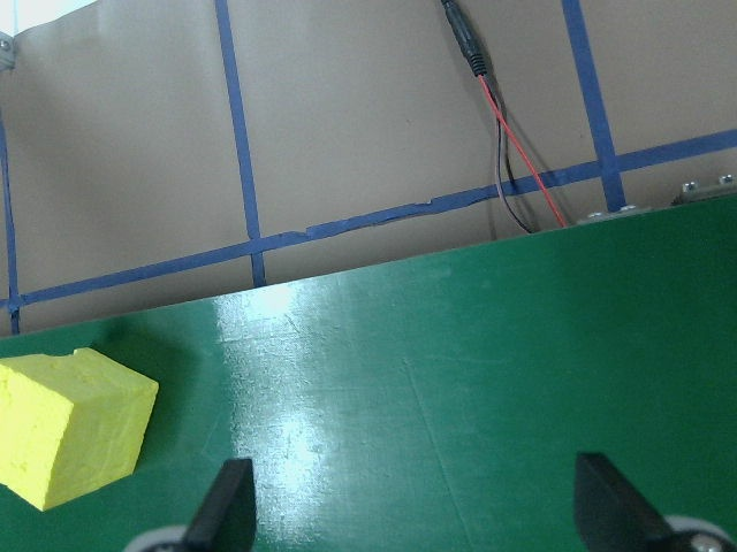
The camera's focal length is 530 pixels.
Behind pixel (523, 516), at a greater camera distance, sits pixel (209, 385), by 62 mm.
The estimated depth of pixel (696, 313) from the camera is 230 mm.
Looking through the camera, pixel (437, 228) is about 343 mm away.
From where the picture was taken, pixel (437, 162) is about 346 mm away.
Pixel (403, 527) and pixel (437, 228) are 176 mm apart.
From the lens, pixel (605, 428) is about 239 mm away.
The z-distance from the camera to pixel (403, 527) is 268 mm.
